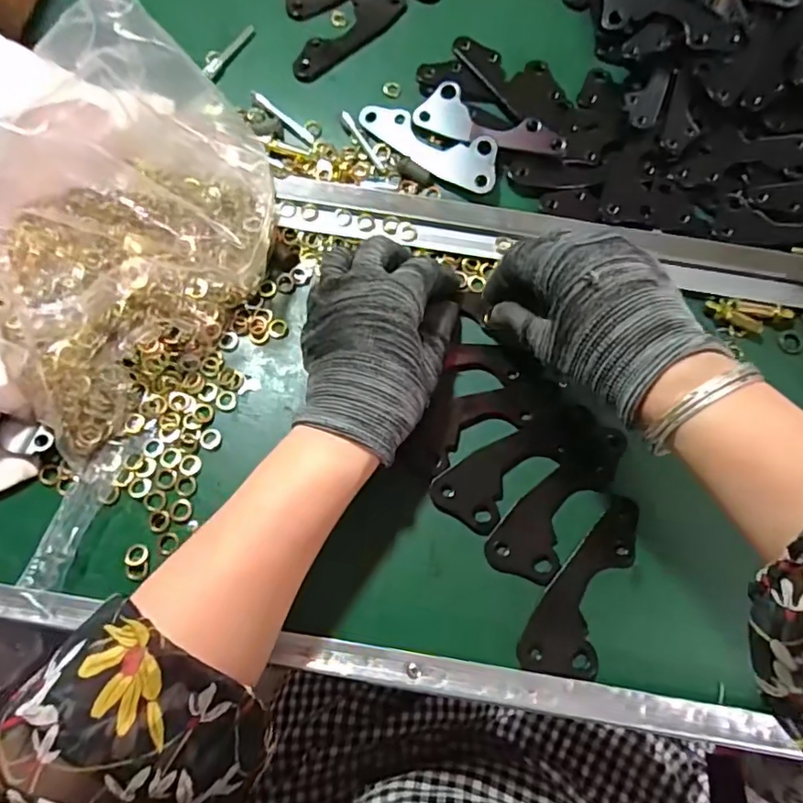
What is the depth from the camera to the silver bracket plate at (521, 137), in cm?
40.3
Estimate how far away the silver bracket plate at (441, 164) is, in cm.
40.5
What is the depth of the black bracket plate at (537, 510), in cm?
33.6
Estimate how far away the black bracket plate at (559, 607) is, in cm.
32.2
